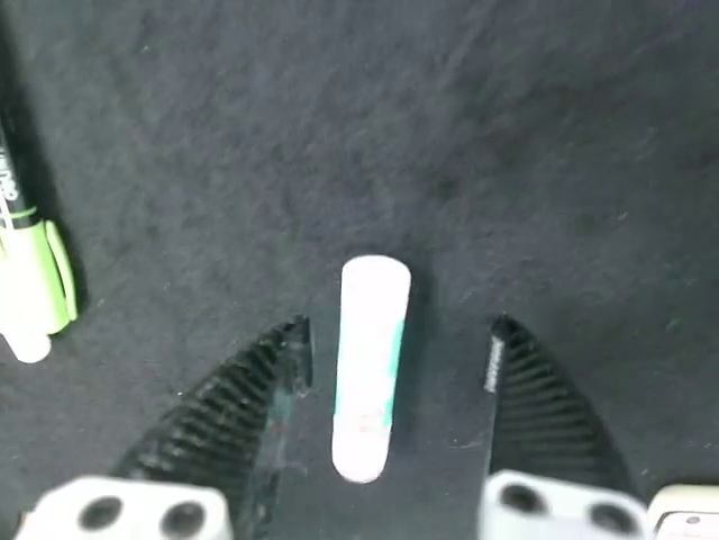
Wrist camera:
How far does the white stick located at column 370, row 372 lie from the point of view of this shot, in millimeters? 160 mm
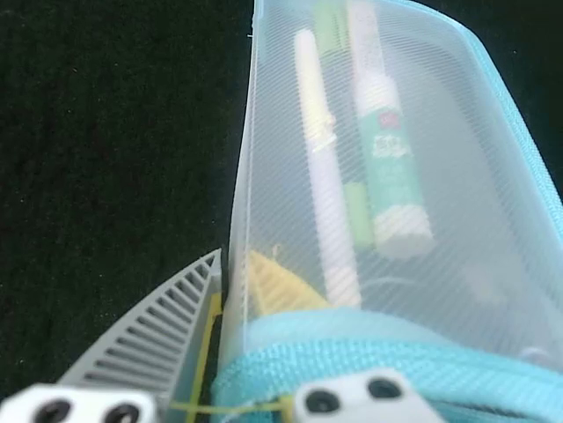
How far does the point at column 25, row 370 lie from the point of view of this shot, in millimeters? 169 mm
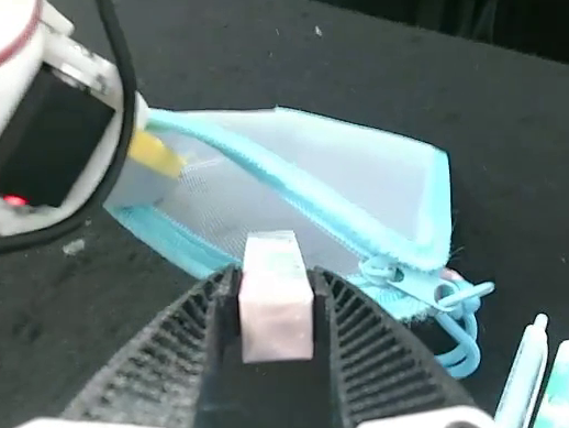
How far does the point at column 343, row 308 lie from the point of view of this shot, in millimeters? 116 mm
